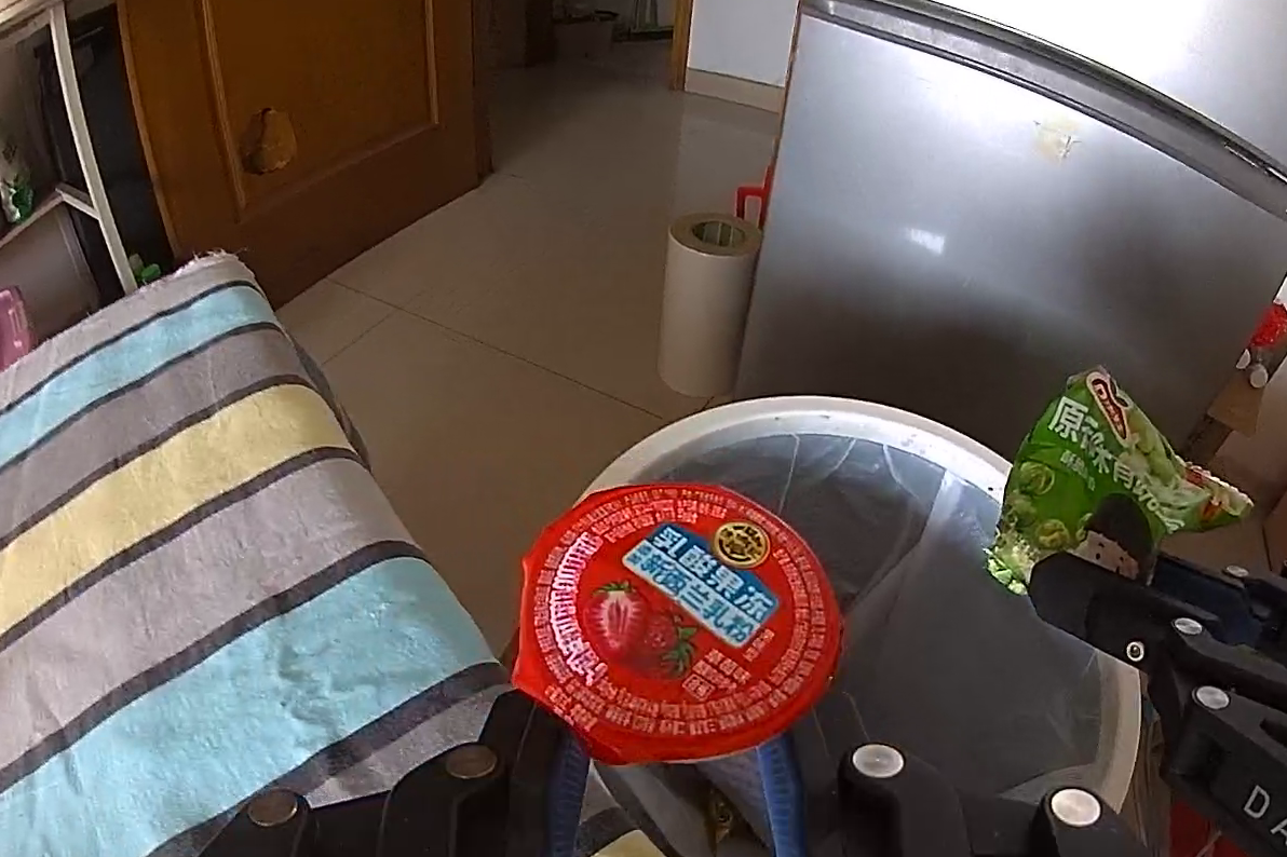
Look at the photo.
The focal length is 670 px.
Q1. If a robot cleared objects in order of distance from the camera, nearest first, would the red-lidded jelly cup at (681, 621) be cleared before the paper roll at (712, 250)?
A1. yes

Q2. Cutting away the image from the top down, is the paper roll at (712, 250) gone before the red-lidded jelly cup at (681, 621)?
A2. yes

